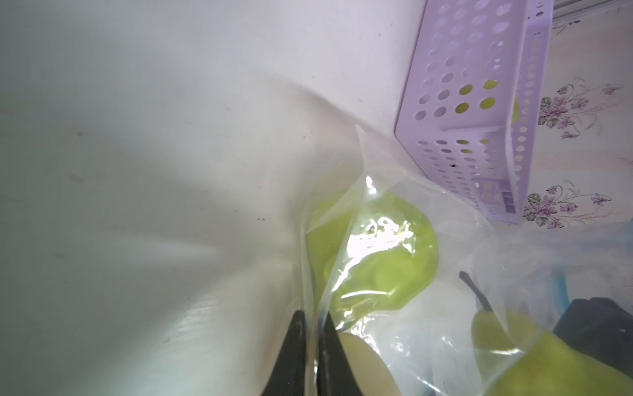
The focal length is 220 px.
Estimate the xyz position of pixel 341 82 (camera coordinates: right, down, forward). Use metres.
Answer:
(0.018, -0.069, 0.145)

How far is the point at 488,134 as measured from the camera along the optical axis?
0.155 metres

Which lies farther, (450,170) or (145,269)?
(450,170)

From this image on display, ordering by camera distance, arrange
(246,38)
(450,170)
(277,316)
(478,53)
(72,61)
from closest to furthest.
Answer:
(72,61)
(246,38)
(277,316)
(478,53)
(450,170)

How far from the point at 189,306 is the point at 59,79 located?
0.086 meters

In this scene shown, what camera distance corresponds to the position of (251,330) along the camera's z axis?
0.120 m

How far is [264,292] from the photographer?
0.123 m

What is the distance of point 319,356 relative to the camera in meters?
0.073

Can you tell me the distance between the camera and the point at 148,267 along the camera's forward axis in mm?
85

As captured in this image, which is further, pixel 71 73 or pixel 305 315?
pixel 305 315

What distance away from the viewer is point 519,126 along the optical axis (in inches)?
13.54

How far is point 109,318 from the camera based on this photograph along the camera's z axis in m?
0.079

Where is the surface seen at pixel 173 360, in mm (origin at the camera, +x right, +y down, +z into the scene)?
(-60, 67, 95)

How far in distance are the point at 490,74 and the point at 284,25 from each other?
0.150 m

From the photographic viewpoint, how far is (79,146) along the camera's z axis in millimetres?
68

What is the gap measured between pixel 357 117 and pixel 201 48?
109mm
